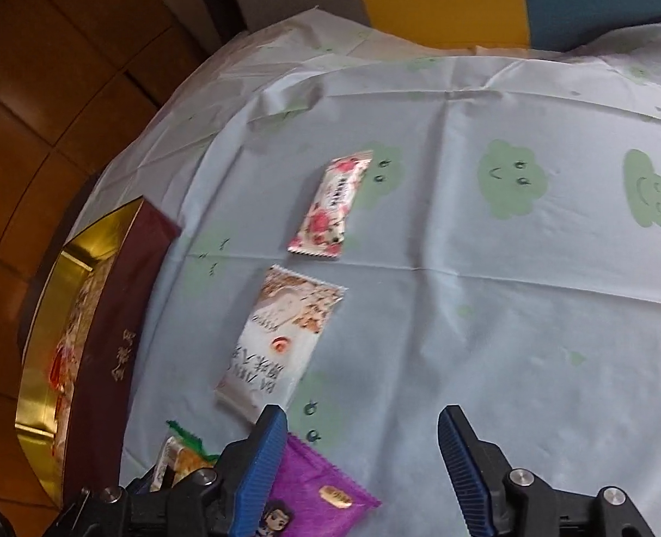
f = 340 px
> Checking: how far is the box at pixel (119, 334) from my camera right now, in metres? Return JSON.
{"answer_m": 0.220}
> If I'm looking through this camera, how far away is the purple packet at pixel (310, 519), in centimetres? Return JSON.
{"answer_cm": 10.8}
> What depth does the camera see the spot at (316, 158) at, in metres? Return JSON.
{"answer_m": 0.254}
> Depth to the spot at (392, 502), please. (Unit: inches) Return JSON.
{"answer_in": 4.7}
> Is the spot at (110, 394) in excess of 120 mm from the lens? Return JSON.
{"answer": true}
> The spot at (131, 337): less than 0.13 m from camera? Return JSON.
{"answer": false}
